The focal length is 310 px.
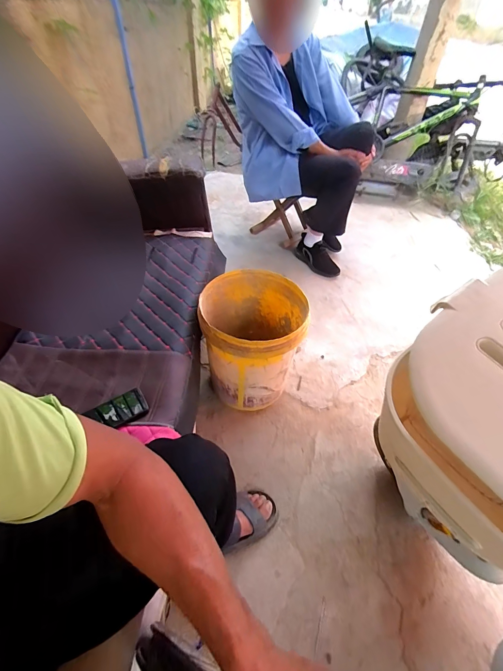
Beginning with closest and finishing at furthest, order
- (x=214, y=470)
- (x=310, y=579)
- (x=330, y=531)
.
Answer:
(x=214, y=470)
(x=310, y=579)
(x=330, y=531)

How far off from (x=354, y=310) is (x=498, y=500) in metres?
1.046

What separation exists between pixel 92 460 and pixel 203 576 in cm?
15.6

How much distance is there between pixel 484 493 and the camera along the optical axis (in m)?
0.400

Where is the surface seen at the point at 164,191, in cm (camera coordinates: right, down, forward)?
(-31.6, -52.0, 111.4)

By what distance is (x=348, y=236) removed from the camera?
72.95 inches

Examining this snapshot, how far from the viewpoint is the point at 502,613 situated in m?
0.694

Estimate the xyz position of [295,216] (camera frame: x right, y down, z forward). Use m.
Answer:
(0.275, -0.735, 1.915)

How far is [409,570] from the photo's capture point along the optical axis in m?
0.741

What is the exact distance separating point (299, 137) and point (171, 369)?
1172mm

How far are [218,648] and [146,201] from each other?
48.25 inches

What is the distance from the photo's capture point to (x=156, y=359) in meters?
0.750

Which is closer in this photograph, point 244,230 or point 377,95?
point 244,230

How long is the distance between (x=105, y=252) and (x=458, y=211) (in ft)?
7.212

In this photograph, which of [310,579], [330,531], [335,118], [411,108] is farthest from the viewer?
[411,108]

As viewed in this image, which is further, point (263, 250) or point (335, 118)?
point (263, 250)

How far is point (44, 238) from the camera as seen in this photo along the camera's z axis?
4.226 ft

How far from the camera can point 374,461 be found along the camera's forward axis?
0.909m

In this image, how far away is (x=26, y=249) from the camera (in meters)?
1.310

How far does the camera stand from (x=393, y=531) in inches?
31.36

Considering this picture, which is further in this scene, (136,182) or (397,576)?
(136,182)

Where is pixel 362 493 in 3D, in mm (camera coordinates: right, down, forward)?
(309, 440, 857)

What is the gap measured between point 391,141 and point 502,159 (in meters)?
0.767
